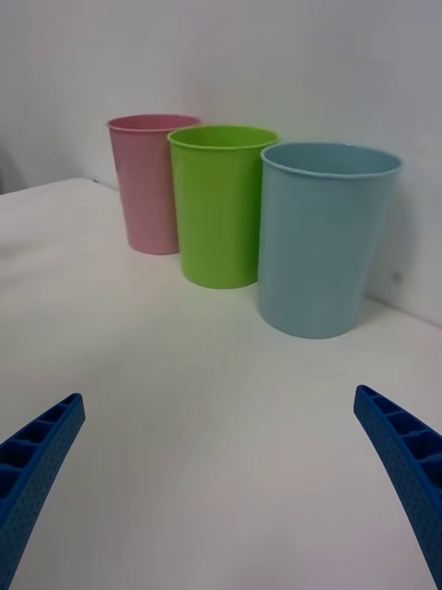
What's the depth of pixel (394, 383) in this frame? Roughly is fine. Approximately 42 cm.
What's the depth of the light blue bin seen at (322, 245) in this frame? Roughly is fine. Approximately 41 cm.
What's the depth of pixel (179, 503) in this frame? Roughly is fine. Approximately 31 cm.
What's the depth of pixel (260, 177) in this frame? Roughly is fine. Approximately 50 cm.
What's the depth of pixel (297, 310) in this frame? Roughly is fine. Approximately 47 cm.
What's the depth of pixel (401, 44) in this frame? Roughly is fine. Approximately 42 cm.
